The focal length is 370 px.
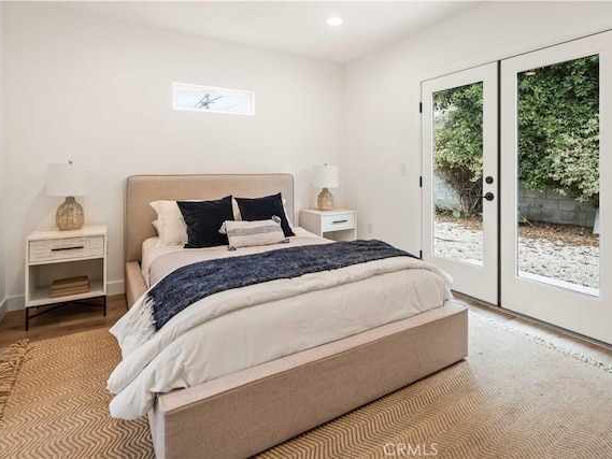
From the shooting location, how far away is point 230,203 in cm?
326

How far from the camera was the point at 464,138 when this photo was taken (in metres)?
3.40

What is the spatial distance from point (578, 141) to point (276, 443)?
2.73 meters

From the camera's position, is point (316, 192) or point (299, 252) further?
point (316, 192)

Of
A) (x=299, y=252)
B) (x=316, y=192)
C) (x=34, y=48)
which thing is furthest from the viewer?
(x=316, y=192)

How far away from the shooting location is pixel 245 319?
1.56 m

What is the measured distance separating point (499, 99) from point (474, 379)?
2242 mm

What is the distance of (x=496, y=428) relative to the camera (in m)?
1.71

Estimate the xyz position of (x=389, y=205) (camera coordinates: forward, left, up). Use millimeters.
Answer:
(4202, -955, 270)

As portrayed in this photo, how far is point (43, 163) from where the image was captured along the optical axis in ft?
10.2

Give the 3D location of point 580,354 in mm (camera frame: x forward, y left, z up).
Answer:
(2388, -1757, -800)

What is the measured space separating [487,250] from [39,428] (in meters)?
3.31

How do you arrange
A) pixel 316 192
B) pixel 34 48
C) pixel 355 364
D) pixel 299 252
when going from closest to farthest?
pixel 355 364 → pixel 299 252 → pixel 34 48 → pixel 316 192

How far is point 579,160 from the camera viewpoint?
2.59 m

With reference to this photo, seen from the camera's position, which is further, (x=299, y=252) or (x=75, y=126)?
(x=75, y=126)

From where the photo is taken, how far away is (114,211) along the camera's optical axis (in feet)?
11.3

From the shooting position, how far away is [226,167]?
399 centimetres

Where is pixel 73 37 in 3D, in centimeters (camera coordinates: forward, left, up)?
(317, 204, 169)

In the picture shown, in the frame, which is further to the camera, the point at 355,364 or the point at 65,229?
the point at 65,229

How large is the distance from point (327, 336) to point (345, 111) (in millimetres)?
3703

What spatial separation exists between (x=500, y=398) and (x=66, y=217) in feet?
11.1

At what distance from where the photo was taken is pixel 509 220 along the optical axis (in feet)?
10.0

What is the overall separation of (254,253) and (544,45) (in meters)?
2.61
